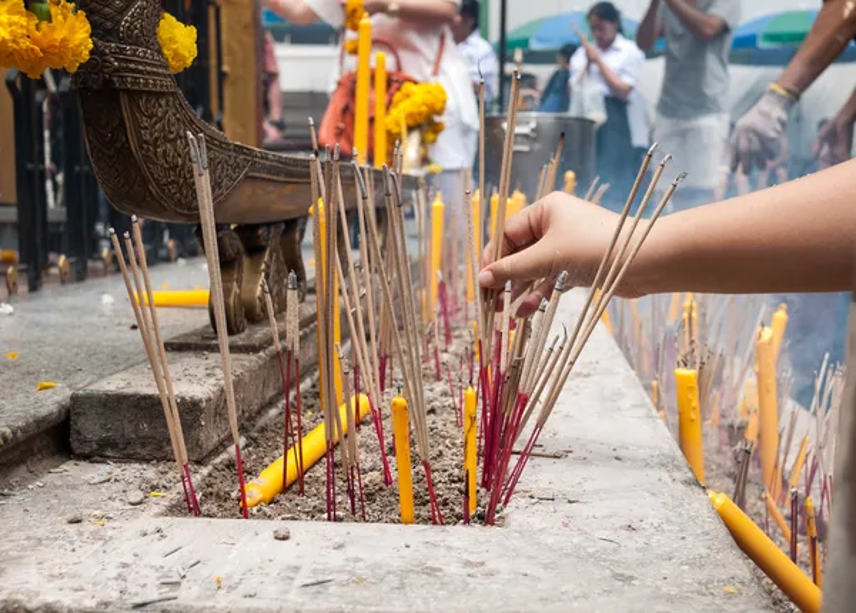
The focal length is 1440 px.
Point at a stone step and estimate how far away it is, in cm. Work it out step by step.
Pixel: (196, 389)
Opposite edges: (73, 441), (344, 330)
Span in pixels = √((344 - 73)² + (441 - 330)²) = 293 px
Real span ≈ 24.6 cm
Distance from the camera = focal length · real span / span in pixels = 1440 · 24.6 / 293 = 120.9 cm
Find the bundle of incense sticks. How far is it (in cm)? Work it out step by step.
Pixel: (528, 345)
Opposite edges: (485, 521), (652, 148)
Span in pixels = √((652 - 485)² + (521 - 148)²) = 409 px
Real span ≈ 31.0 cm
Distance from the camera = focal length · real span / span in pixels = 1440 · 31.0 / 409 = 109.1 cm
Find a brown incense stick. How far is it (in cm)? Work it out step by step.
Pixel: (156, 371)
Opposite edges: (110, 228), (196, 513)
Span in pixels = √((196 - 110)² + (513 - 228)²) = 298 px
Real span ≈ 22.2 cm
Distance from the camera = focal length · real span / span in pixels = 1440 · 22.2 / 298 = 107.3 cm
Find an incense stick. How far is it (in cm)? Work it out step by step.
Pixel: (216, 290)
Opposite edges: (199, 136), (244, 518)
Span in pixels = √((244 - 199)² + (518 - 136)²) = 385 px
Real span ≈ 27.0 cm
Distance from the camera = focal length · real span / span in pixels = 1440 · 27.0 / 385 = 101.0 cm
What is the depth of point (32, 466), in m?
1.174
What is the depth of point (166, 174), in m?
1.289
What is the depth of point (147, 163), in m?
1.268
